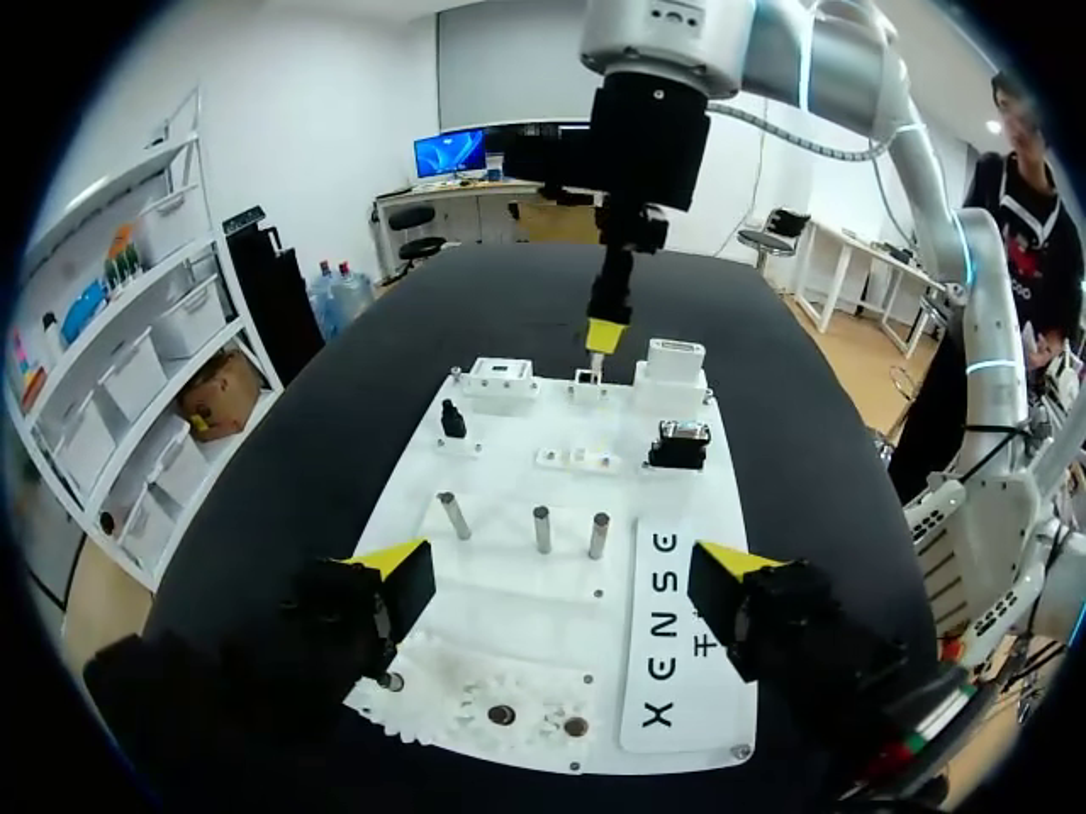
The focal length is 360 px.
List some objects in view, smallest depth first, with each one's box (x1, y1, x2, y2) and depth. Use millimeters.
white assembly board: [346, 371, 757, 775], 166 mm
metal peg: [589, 512, 609, 560], 170 mm
metal peg: [533, 505, 551, 555], 175 mm
metal peg: [438, 492, 470, 541], 180 mm
black office chair: [738, 209, 809, 275], 1576 mm
black office chair: [389, 205, 446, 280], 1810 mm
white desk: [375, 181, 541, 278], 1973 mm
computer monitor: [414, 129, 487, 178], 2213 mm

